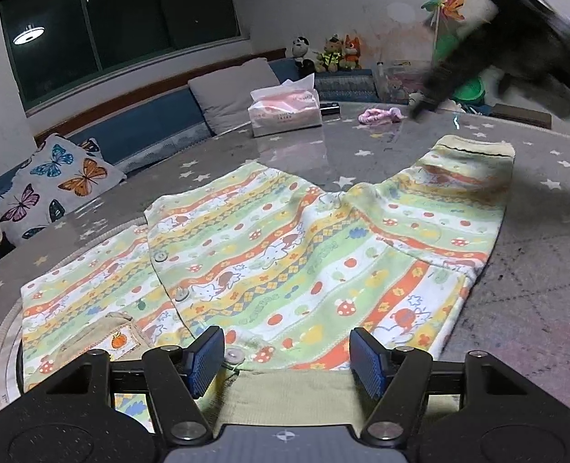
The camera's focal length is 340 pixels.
<question>Which sits further from the lens, the surface at (364, 64) or the surface at (518, 269)? Return JSON.</question>
<answer>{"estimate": "surface at (364, 64)"}</answer>
<question>Is it the surface at (301, 211) or the surface at (207, 153) that's closer to the camera? Return JSON.</question>
<answer>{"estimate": "surface at (301, 211)"}</answer>
<question>Checking: how far is the surface at (518, 269) from the surface at (309, 5) in cm? Return JSON.</question>
<answer>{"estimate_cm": 266.0}</answer>
<question>How much distance separates the camera from the surface at (93, 288) in cm? Return JSON.</question>
<answer>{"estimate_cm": 28.3}</answer>
